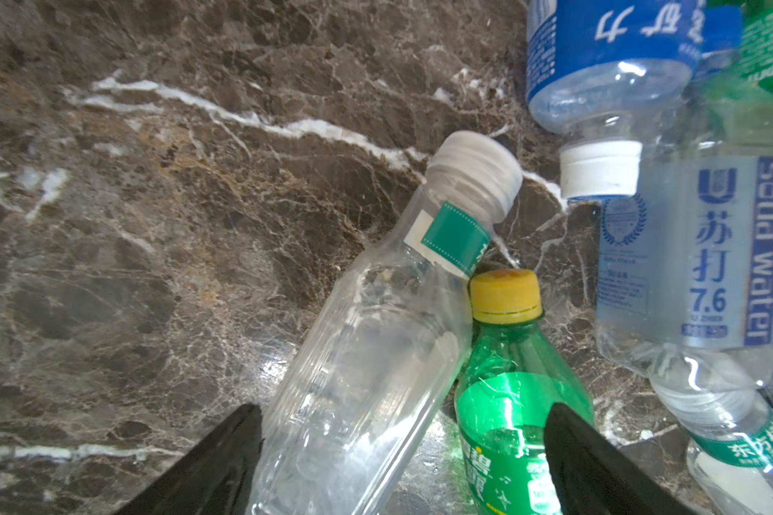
(1) Starting a slow upward pan at the bottom of the picture, which would a viewer see before the other: the blue cap located at column 724, row 18 or the green bottle located at column 515, row 378?
Solution: the green bottle
(2) After releasing the green bottle located at column 515, row 378, which way in the camera image should the wrist move to get to the blue cap located at column 724, row 18, left or right?
Solution: right
(3) In the camera image, which side of the green bottle located at column 515, row 378, right or left, is the one nearer the gripper?
Solution: left
